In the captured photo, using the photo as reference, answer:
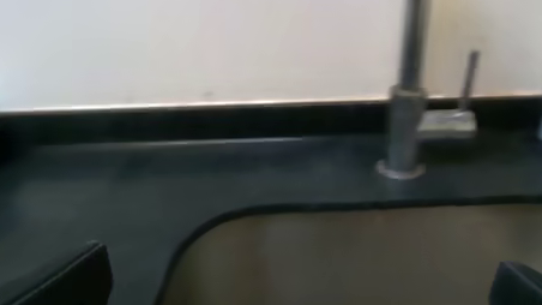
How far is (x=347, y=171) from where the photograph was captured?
0.447 m

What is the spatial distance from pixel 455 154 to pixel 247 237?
0.268 meters

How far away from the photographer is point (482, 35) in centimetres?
47.0

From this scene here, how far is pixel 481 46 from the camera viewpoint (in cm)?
47.6

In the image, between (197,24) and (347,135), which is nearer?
(197,24)

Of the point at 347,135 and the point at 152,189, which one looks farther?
the point at 347,135

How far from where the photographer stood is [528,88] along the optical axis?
49.8 centimetres

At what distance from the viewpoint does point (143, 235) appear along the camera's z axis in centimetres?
37.5

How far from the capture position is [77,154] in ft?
1.735

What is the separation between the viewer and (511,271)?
0.088 meters

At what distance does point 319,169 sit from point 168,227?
17.6 cm

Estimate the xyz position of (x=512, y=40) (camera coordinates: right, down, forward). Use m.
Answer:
(0.308, -0.143, 0.471)

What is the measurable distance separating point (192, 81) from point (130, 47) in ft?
0.282

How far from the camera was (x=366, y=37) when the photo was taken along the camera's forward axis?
0.476 m

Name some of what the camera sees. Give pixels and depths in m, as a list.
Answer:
- tap [409,83]: 0.397 m

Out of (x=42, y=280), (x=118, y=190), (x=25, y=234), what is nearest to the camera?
(x=42, y=280)

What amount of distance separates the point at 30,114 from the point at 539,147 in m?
0.659

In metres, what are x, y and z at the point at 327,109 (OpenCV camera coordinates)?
(0.075, -0.056, 0.508)
